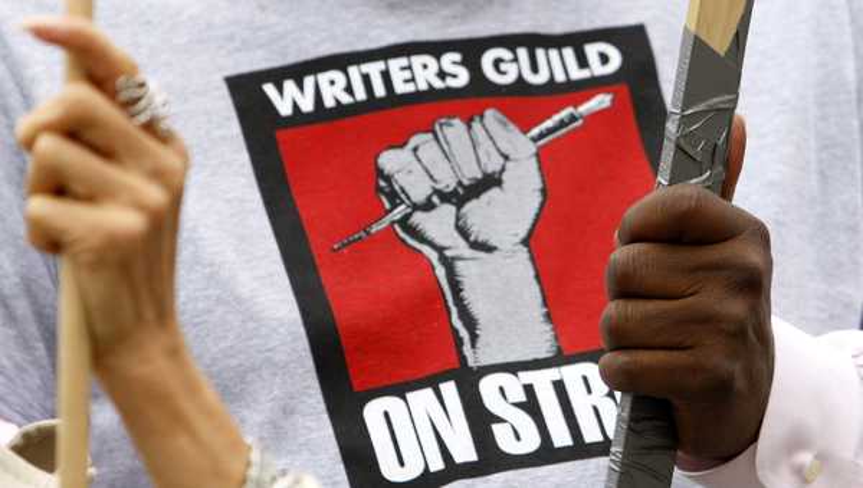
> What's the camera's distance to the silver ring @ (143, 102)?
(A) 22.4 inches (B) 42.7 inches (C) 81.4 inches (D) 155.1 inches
(B) 42.7 inches
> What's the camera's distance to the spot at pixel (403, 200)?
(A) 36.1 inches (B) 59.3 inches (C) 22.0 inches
(B) 59.3 inches
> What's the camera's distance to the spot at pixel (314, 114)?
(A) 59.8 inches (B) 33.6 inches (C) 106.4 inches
(A) 59.8 inches
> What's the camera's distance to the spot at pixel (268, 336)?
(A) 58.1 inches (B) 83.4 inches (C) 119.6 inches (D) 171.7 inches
(A) 58.1 inches
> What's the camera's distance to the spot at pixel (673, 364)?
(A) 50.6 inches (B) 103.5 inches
(A) 50.6 inches
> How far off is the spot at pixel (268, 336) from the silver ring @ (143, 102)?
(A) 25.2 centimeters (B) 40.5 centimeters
(B) 40.5 centimeters
